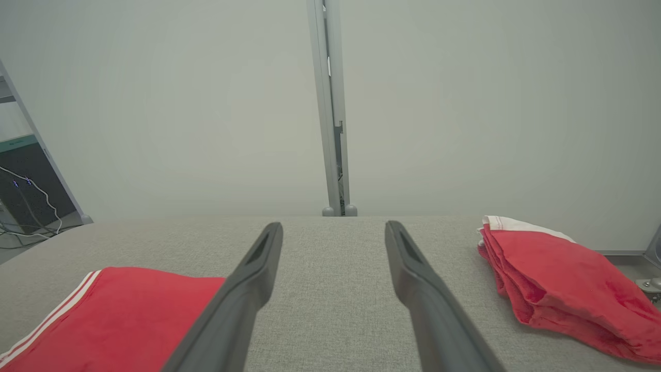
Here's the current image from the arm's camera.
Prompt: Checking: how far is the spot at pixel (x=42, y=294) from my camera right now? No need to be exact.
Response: about 38 cm

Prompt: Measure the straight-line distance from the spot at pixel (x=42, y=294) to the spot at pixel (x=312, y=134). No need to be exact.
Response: about 64 cm

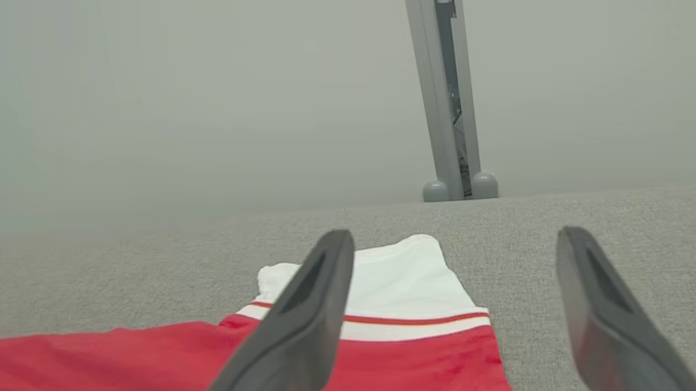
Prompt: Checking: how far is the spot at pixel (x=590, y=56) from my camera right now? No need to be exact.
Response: about 61 cm

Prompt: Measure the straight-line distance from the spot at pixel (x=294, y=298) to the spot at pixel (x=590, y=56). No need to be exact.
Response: about 64 cm

